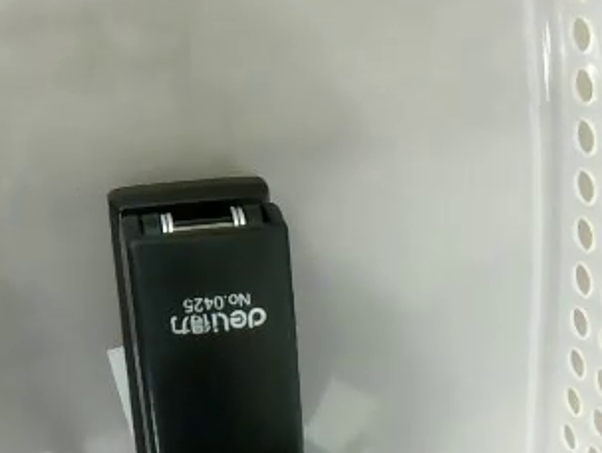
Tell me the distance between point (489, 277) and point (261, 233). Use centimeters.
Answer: 8.1 centimetres
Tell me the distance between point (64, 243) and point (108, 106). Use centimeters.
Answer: 3.0 centimetres
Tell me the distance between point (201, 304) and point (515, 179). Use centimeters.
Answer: 9.1 centimetres
